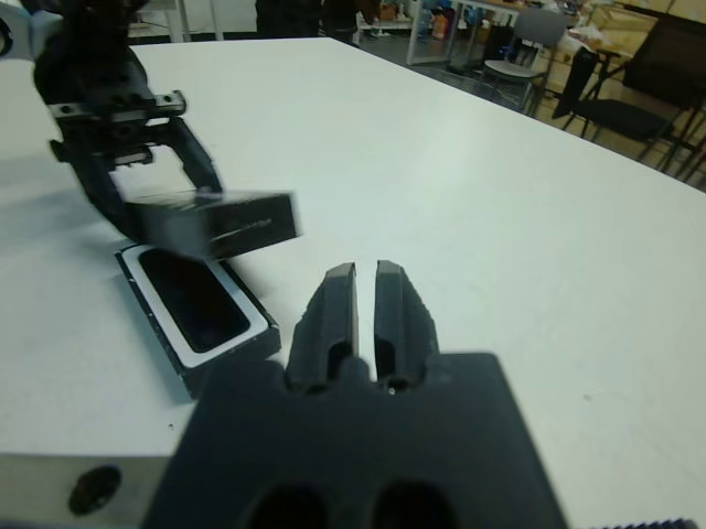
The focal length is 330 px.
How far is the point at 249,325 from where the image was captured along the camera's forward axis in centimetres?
17.1

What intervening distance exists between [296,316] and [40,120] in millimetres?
407

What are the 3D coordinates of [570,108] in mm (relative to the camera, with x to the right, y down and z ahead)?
(1376, -1162, 2162)

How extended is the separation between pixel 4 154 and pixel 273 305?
32.7cm

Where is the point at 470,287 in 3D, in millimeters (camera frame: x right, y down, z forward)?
(78, 3, 241)

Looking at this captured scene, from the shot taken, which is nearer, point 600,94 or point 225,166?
point 225,166

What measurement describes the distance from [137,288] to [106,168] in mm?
81

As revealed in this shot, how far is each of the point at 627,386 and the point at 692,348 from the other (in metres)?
0.074

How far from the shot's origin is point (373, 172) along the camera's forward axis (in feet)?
1.157

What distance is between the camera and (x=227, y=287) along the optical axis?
0.186 meters

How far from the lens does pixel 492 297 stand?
0.236m

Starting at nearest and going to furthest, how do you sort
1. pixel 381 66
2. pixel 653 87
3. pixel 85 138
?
pixel 85 138, pixel 381 66, pixel 653 87

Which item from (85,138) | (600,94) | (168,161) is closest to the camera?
(85,138)

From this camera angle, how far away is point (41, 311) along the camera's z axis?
0.608 feet

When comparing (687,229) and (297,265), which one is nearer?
(297,265)

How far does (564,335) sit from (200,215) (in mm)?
228

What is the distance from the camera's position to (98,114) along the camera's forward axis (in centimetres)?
19.7

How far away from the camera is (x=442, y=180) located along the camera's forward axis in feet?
1.174

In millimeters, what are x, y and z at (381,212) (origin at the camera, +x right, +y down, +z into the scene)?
(16, -65, 300)

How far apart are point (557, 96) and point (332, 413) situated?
3388 mm

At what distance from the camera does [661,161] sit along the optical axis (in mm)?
2205

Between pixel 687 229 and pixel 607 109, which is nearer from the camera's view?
pixel 687 229

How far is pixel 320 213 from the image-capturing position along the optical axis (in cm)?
28.9
